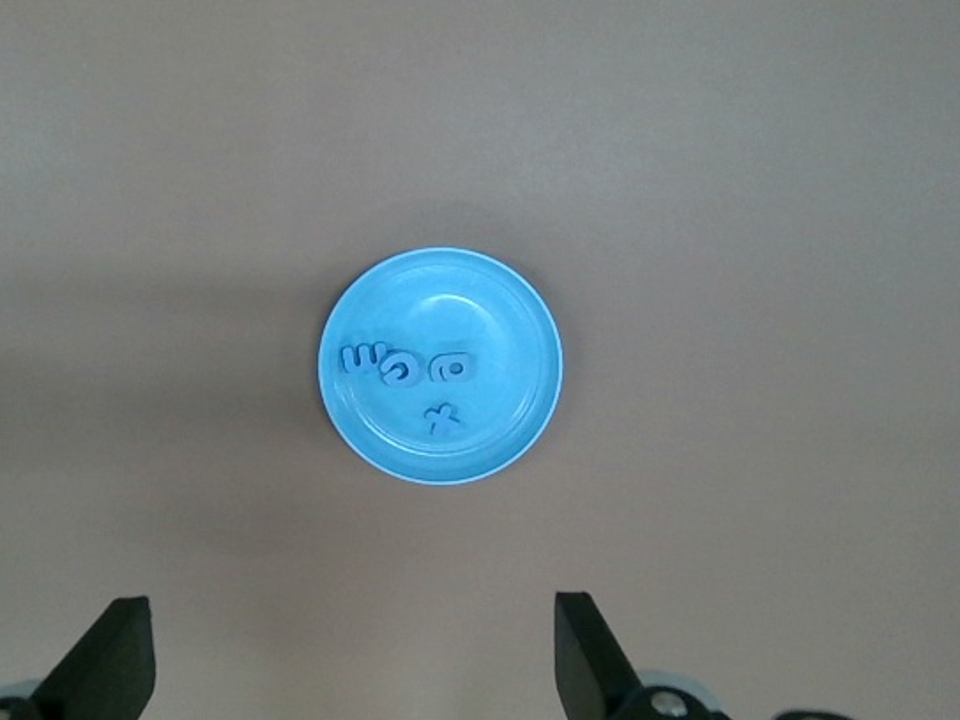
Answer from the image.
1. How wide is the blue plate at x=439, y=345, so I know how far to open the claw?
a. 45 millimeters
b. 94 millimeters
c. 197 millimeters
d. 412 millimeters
c
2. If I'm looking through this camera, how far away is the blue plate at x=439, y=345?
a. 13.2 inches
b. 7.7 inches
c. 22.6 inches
c
